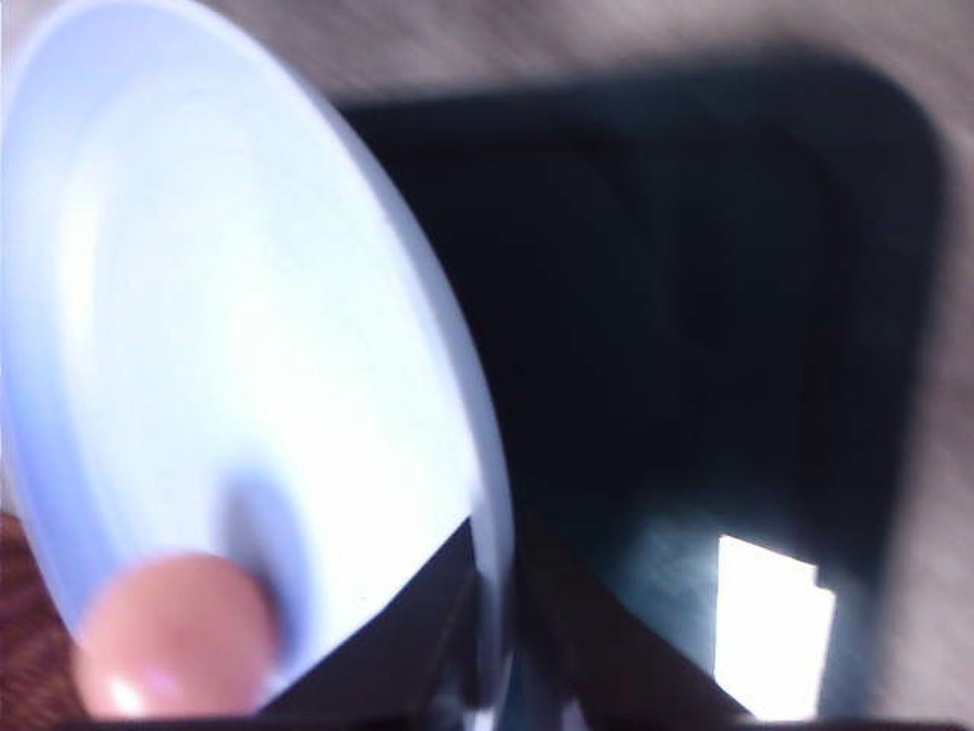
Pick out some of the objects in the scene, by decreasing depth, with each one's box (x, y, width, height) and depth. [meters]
- brown woven object: [0, 513, 84, 218], 0.266 m
- pink round object: [75, 553, 202, 166], 0.159 m

